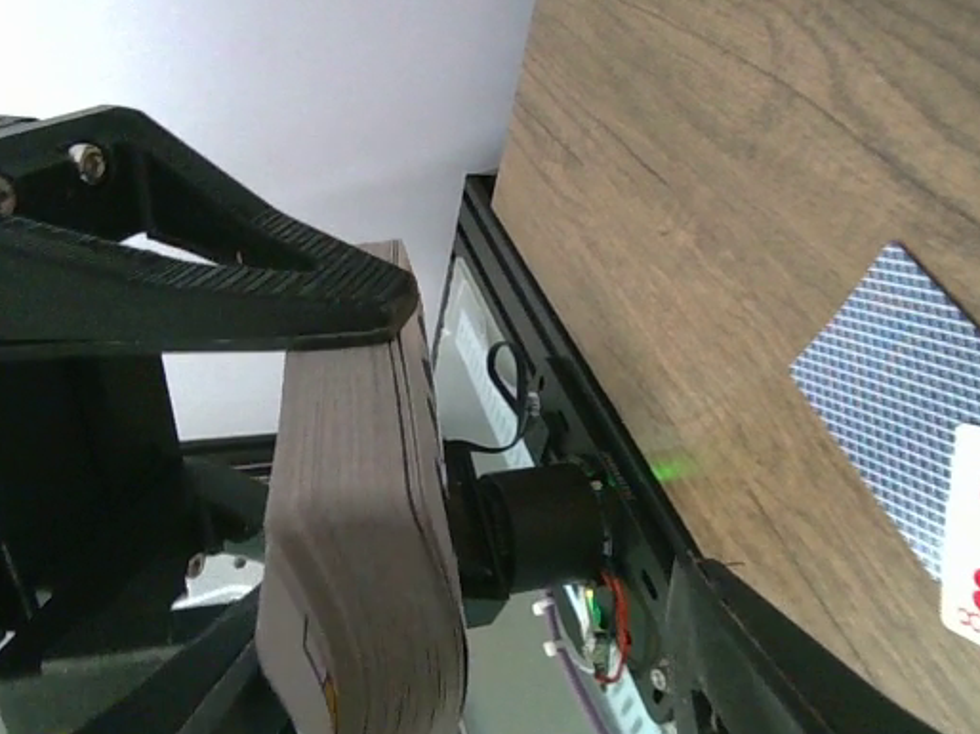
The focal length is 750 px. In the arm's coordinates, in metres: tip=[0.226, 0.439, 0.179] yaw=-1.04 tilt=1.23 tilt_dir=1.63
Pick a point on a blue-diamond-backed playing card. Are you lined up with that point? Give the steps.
Blue-diamond-backed playing card: at (902, 370)
Spot straight below the gripper: right of the image
Offset right in the image ≈ -0.080 m
Offset up in the image ≈ 0.024 m
Image right, in the arm's axes = (cos(yaw), sin(yaw)) = (cos(-1.04), sin(-1.04)) = (0.506, -0.862)
Image up, in the arm's axes = (-sin(yaw), cos(yaw)) = (0.862, 0.506)
Move = offset right × image right + offset up × image up = -0.080 × (0.506, -0.862) + 0.024 × (0.862, 0.506) = (-0.020, 0.081) m
Target = tip + move = (0.226, 0.439) + (-0.020, 0.081) = (0.206, 0.520) m
Length of the move = √((-0.020)² + 0.081²) = 0.083 m
Lined up (within 0.02 m)? 0.083 ≥ 0.02, so no
